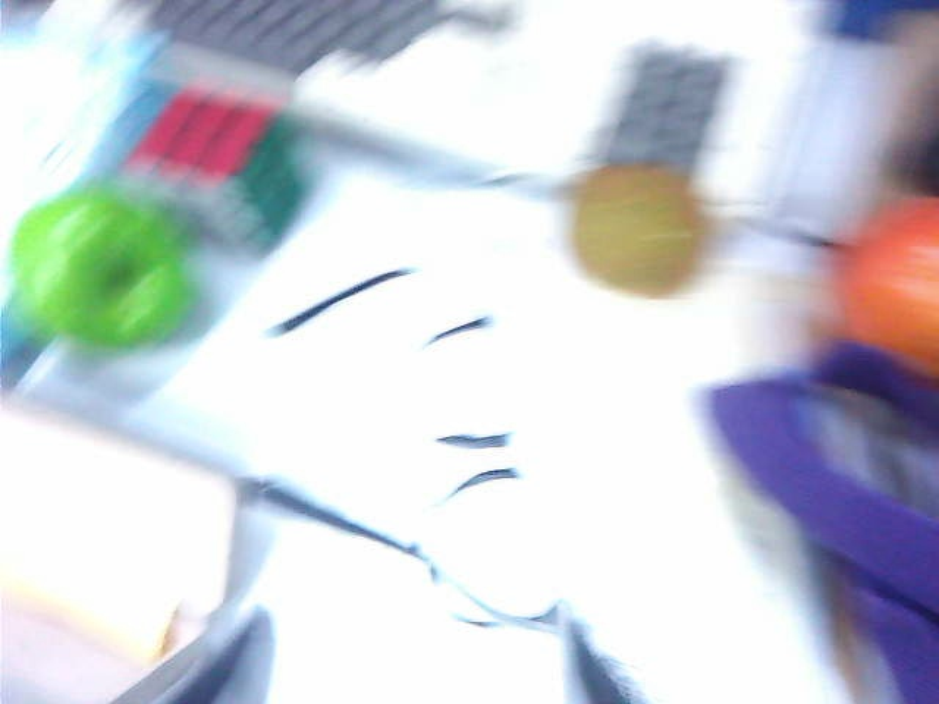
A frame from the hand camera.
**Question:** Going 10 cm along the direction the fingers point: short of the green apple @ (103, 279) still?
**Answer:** yes

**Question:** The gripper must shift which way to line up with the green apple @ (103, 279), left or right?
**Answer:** left

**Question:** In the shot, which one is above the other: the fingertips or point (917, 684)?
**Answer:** the fingertips

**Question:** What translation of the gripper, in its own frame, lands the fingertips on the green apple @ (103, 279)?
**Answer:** left 15.6 cm, then down 4.3 cm, then forward 19.7 cm

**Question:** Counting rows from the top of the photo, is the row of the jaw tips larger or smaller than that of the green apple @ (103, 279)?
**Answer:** larger

